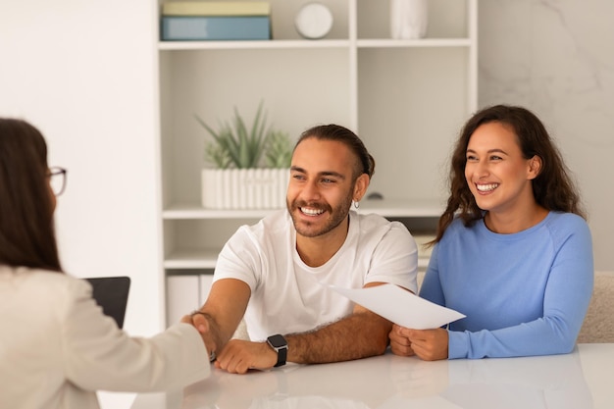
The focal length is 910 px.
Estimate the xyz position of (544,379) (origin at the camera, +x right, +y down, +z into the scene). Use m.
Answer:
(0.47, 0.34, 1.79)

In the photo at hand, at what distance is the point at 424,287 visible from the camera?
232 cm

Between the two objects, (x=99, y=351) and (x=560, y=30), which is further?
(x=560, y=30)

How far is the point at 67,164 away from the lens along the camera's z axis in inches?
146

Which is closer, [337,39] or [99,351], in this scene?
[99,351]

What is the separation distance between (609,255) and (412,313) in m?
2.12

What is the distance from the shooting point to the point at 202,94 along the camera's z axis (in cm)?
366

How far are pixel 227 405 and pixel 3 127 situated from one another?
2.15 feet

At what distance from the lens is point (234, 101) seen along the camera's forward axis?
3.66 meters

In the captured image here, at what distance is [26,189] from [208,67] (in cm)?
247

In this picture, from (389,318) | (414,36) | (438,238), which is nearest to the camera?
(389,318)

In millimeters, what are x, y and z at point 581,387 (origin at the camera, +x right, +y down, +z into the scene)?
(518, 347, 1726)

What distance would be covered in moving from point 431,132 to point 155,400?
7.35 feet

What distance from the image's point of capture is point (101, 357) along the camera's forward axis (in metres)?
1.24

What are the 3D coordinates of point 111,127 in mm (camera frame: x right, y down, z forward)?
(-794, -310, 3703)

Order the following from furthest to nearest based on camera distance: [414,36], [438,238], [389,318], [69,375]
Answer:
[414,36] > [438,238] > [389,318] > [69,375]

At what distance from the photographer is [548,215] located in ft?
7.34

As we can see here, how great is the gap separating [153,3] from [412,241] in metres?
1.54

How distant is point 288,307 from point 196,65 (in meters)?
1.73

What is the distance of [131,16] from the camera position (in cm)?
367

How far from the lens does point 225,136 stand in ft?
11.3

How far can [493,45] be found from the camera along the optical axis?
364 centimetres
